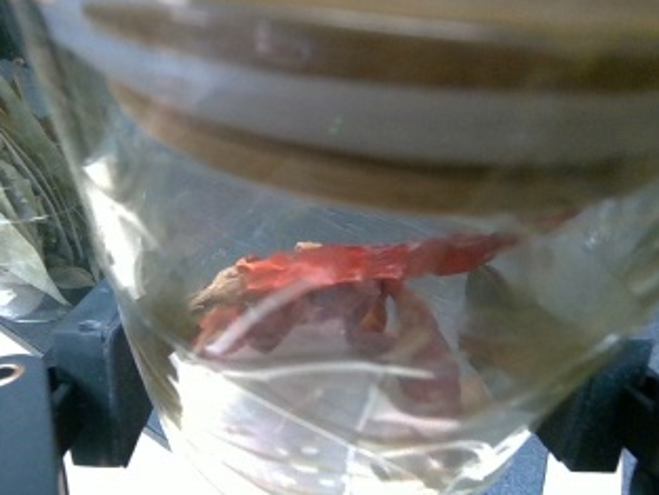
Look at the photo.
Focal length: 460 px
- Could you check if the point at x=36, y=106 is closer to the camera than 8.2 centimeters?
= nope
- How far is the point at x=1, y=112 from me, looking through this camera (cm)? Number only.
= 15.3
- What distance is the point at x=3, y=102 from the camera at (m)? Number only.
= 0.152
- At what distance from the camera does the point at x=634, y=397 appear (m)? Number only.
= 0.072
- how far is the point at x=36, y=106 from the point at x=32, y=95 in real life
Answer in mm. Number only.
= 4
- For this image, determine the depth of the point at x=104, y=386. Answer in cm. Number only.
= 6.8
